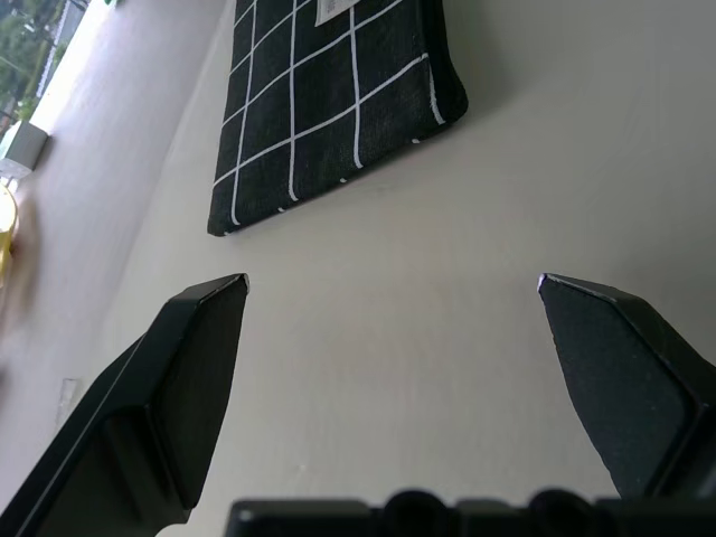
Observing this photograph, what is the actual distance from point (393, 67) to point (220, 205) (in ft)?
0.31

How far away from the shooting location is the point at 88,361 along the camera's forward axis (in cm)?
21.9

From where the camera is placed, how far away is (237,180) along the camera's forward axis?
7.66 inches

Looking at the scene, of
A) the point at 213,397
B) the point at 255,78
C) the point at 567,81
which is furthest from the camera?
the point at 255,78

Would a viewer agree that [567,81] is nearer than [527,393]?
No

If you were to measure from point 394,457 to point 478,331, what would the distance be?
1.53 inches

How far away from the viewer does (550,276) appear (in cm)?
9.9

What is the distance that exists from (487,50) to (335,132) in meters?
0.06

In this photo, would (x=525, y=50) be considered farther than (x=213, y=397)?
Yes

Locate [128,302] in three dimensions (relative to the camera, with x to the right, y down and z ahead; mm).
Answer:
(-112, 15, 217)

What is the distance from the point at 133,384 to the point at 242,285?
4.4 cm

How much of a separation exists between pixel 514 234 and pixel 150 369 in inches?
3.56

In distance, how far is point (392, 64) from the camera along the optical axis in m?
0.15

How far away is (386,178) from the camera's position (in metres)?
0.15

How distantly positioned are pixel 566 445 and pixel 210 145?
20.5cm

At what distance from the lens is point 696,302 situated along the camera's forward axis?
0.284 feet

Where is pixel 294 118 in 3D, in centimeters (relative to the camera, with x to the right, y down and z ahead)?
(-2.5, -6.5, 18.4)

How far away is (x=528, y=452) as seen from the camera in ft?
0.30

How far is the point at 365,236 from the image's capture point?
145mm

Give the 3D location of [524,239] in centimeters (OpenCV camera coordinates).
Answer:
(4.3, -0.8, 11.2)

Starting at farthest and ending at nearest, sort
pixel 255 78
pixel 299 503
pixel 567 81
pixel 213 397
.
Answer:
pixel 255 78 → pixel 567 81 → pixel 213 397 → pixel 299 503

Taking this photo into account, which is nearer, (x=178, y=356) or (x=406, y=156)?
(x=178, y=356)

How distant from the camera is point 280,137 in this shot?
18.7cm
